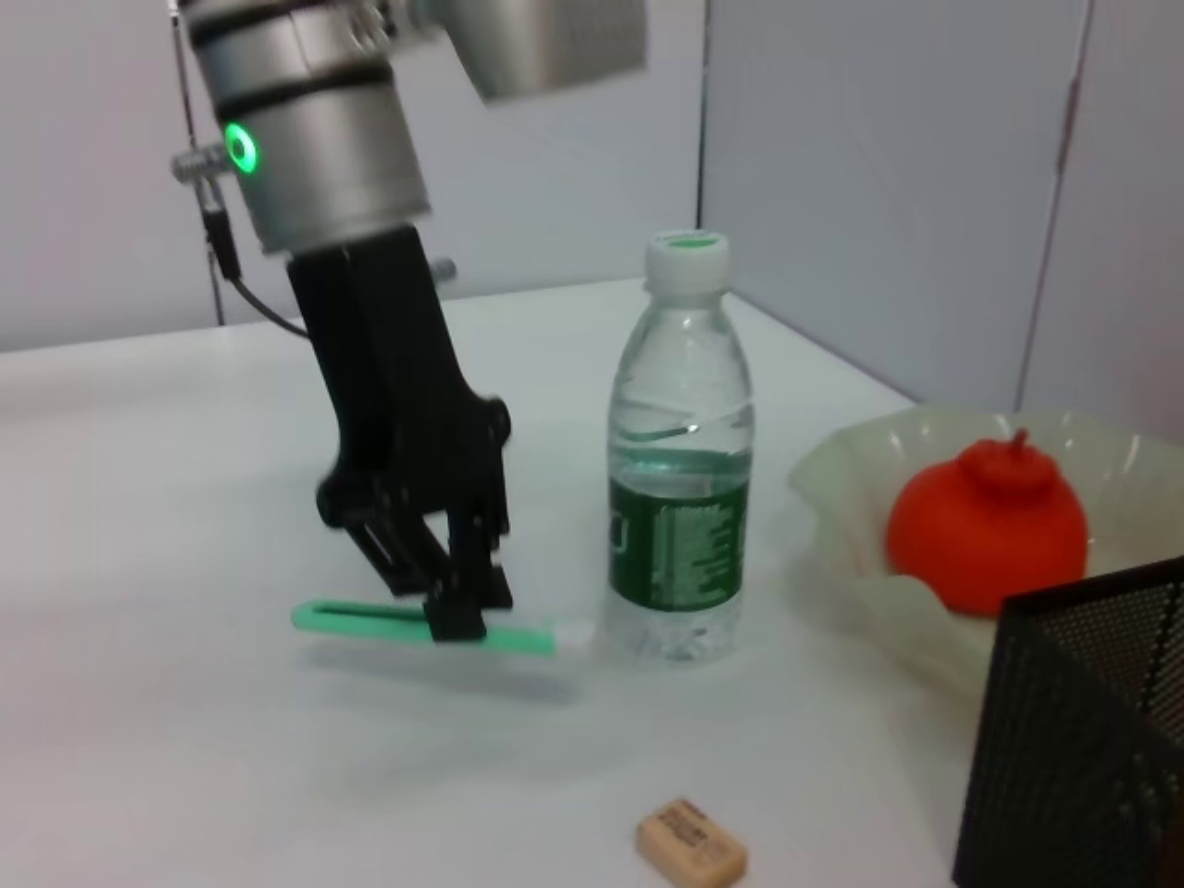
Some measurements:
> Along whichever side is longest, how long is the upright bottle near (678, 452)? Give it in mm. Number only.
180
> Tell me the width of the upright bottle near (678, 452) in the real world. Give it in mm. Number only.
58
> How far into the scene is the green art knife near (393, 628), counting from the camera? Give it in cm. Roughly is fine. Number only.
43
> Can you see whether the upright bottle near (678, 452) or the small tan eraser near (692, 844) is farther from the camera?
upright bottle
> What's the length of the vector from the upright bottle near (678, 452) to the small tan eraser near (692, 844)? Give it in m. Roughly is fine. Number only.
0.14
